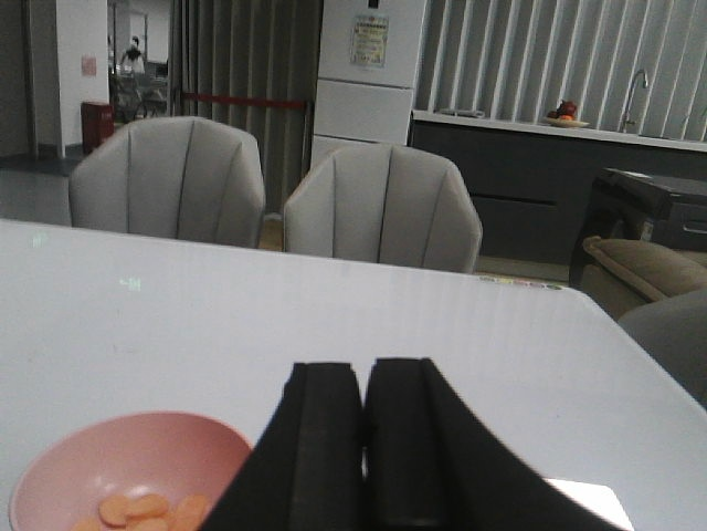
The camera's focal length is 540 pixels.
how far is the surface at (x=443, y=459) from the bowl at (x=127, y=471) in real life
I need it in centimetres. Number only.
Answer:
35.4
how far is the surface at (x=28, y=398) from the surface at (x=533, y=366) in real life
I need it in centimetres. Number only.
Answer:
52.0
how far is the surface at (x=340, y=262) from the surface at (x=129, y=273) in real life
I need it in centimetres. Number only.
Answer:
33.5
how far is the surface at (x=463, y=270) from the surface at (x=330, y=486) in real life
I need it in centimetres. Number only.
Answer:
121.5
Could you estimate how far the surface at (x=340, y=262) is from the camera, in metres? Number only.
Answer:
0.934
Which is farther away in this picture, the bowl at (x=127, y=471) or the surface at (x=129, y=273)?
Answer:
surface at (x=129, y=273)
